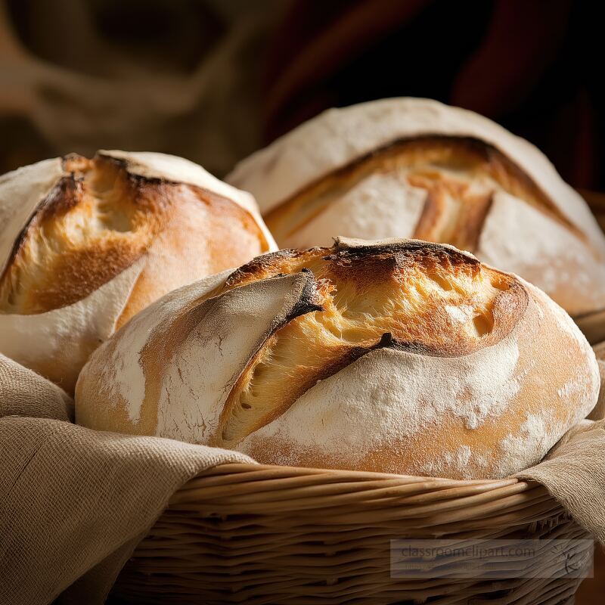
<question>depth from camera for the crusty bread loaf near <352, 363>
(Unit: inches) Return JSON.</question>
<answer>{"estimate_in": 22.6}</answer>
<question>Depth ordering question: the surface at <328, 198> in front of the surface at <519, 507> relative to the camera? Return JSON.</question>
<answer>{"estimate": false}</answer>
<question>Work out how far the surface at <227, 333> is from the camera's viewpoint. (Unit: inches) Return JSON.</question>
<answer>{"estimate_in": 23.3}</answer>
